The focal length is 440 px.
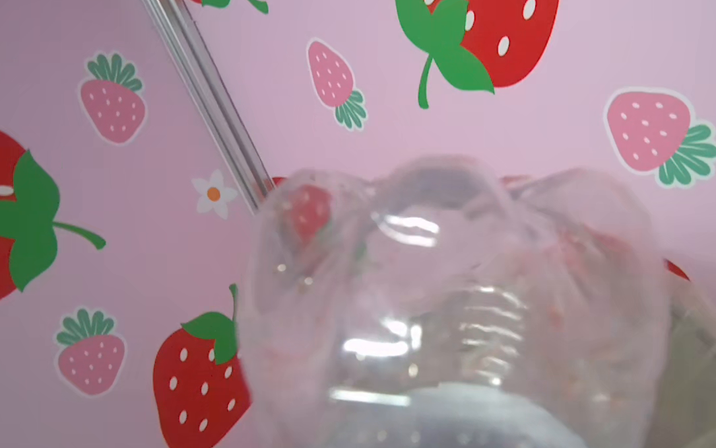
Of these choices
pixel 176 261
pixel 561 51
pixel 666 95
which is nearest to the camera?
pixel 666 95

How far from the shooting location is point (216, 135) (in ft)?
2.299

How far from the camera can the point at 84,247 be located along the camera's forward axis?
0.595 meters

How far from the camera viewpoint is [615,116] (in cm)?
35.6

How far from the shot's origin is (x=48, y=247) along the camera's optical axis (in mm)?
574

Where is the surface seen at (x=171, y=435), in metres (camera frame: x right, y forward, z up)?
(-0.244, 0.644, -0.271)

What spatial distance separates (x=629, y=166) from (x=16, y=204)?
62.0 cm

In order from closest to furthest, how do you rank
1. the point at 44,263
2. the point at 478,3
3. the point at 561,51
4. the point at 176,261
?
the point at 561,51 → the point at 478,3 → the point at 44,263 → the point at 176,261

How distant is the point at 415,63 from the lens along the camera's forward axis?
472 millimetres

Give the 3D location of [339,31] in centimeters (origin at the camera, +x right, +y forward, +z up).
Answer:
(-1.3, 52.1, 19.1)

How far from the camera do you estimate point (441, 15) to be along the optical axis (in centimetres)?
43.0

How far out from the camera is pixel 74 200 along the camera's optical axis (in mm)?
593

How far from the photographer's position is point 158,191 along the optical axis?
651 mm

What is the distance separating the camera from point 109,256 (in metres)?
0.610

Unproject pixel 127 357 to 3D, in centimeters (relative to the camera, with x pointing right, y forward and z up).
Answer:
(-27.8, 61.6, -16.1)

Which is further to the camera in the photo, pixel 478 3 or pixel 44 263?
pixel 44 263

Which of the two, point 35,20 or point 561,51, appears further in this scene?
point 35,20

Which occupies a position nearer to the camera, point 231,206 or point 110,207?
point 110,207

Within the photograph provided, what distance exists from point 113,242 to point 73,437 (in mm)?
215

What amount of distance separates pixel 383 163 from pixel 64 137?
13.83 inches

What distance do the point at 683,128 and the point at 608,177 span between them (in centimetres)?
7.3

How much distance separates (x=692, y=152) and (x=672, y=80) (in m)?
0.057

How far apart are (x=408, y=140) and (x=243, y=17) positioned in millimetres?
248
